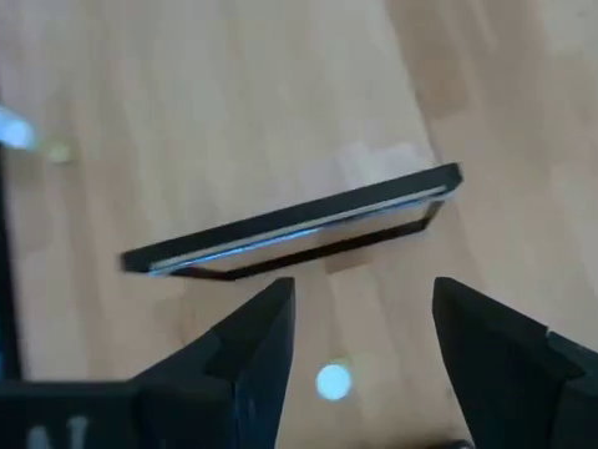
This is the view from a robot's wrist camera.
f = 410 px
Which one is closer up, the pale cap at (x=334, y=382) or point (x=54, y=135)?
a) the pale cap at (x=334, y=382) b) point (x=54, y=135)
a)
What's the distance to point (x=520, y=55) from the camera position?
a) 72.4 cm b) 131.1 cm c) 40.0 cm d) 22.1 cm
c)
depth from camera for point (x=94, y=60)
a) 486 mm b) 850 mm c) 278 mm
a)
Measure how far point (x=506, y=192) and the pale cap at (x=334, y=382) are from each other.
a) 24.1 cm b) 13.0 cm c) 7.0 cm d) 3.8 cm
a)
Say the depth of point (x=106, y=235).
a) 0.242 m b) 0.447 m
b)
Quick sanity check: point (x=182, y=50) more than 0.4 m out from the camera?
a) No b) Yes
a)
